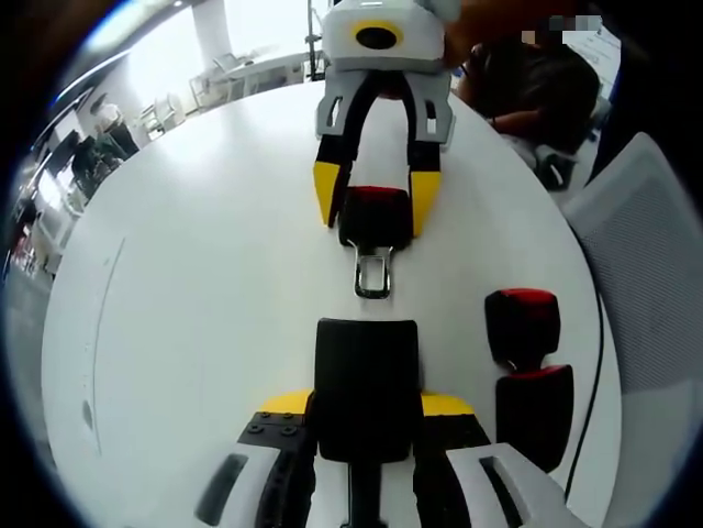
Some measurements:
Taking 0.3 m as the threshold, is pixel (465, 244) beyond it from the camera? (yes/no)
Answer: no
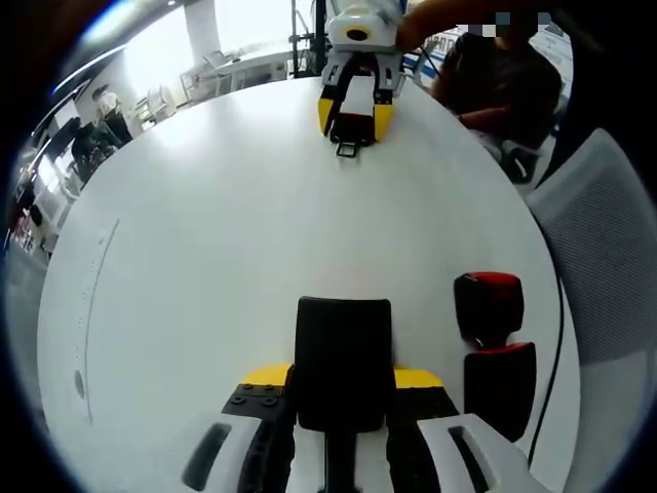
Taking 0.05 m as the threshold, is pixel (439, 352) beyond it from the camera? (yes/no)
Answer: yes
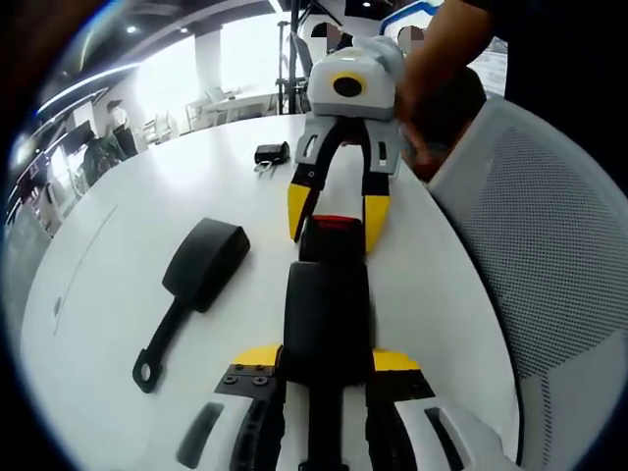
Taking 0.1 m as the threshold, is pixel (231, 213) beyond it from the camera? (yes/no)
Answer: yes
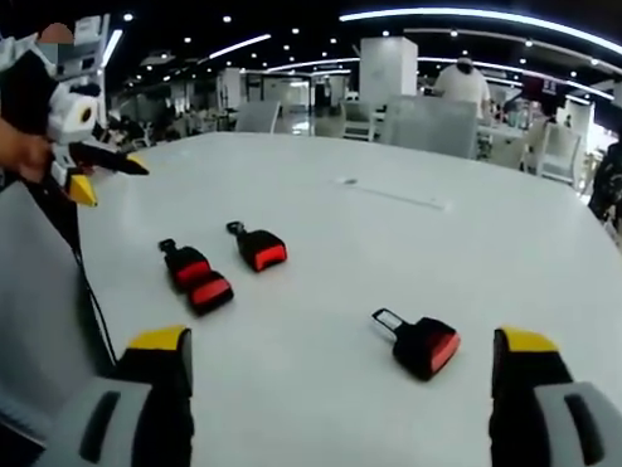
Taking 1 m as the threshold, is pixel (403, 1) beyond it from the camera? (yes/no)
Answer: yes
